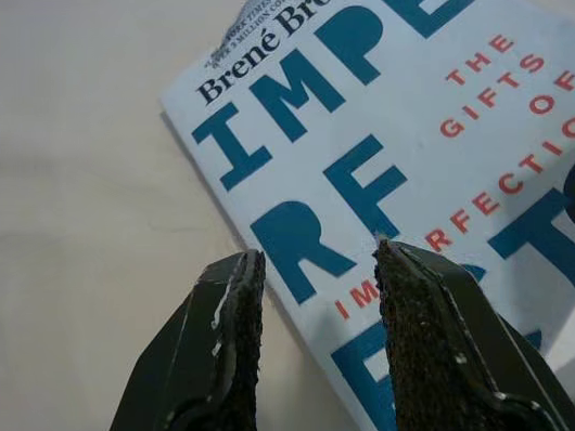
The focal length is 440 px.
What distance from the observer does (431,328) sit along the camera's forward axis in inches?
2.87

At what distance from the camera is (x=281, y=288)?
0.157 metres

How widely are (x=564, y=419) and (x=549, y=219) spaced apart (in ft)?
0.310

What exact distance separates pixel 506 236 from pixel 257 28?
142 mm

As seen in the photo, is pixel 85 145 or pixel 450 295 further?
pixel 85 145

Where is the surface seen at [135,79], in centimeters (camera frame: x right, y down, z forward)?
(-8.4, -7.5, 23.8)

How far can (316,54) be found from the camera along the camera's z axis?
0.619 ft

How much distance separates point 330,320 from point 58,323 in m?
0.121

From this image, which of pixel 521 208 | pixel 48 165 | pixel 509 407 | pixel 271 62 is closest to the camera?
pixel 509 407

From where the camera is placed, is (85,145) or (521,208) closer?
(521,208)

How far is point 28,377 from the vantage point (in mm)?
180

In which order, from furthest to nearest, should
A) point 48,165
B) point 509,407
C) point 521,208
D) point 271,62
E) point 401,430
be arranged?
point 48,165 → point 271,62 → point 521,208 → point 401,430 → point 509,407

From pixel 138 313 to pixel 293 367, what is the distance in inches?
2.71

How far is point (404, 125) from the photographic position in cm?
16.3

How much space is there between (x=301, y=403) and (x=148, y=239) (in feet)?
0.307

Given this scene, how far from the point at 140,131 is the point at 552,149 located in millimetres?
177

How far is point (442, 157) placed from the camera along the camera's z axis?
15.4 cm

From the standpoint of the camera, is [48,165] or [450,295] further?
[48,165]

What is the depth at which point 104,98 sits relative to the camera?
0.238m

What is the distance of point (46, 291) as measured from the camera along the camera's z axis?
19.5cm

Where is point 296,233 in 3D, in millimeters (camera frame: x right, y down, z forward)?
(3, 7, 163)

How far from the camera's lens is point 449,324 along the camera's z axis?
6.8 cm

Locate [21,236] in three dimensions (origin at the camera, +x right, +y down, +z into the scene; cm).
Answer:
(-13.2, 1.1, 21.3)
